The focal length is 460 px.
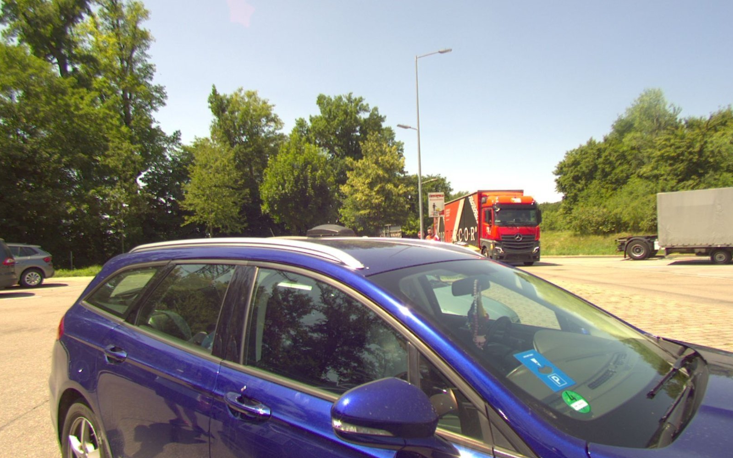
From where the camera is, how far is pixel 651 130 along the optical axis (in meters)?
44.2

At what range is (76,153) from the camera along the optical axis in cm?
2520

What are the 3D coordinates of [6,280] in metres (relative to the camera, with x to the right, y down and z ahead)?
(-10.35, 1.42, 12.75)

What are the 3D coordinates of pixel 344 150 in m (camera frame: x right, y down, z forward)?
(-3.55, -11.89, 71.25)

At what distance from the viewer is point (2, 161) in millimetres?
26008

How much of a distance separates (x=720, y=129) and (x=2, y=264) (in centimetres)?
5169

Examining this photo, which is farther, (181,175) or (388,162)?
(181,175)

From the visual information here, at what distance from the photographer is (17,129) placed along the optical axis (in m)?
24.1

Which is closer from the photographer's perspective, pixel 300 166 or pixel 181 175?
pixel 300 166

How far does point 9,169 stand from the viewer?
2372cm

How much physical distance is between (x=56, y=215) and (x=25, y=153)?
3495 mm

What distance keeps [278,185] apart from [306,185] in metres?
2.15

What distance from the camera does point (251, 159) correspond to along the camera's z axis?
150 feet

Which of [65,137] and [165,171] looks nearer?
[65,137]

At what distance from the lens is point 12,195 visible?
2375 cm

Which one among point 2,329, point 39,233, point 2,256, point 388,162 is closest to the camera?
point 2,329

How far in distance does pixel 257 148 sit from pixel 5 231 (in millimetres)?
28959

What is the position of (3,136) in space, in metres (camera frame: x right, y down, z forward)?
(-18.75, -4.66, 23.04)

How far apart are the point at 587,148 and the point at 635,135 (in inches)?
207

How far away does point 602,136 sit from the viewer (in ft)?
166

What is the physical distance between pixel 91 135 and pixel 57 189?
4193 mm

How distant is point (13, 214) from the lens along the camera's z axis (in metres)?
24.6

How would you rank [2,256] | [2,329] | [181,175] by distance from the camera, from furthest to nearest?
[181,175] → [2,256] → [2,329]
